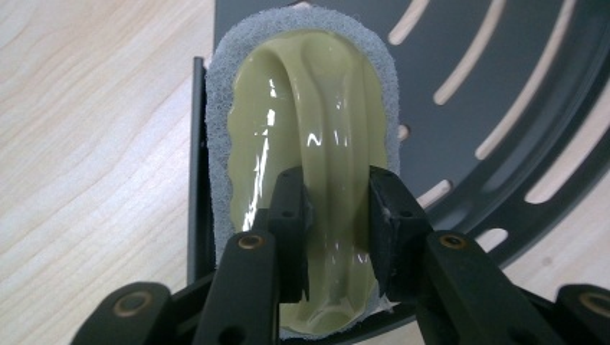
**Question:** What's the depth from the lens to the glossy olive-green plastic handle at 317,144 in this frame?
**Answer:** 9.4 centimetres.

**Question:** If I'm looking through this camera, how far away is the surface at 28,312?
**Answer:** 15.6 centimetres.

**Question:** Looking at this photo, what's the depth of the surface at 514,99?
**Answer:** 17.6 centimetres.

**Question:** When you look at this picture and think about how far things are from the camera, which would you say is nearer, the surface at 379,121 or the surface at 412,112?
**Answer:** The surface at 379,121.

